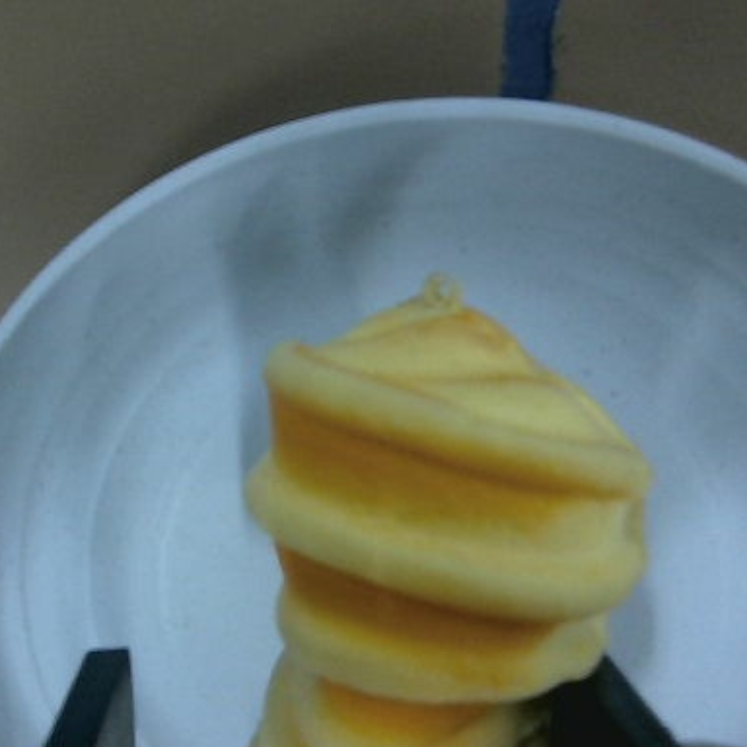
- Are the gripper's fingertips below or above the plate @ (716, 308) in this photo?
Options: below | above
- below
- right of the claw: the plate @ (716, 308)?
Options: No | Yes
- Yes
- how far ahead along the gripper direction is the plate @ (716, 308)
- 0.4 in.
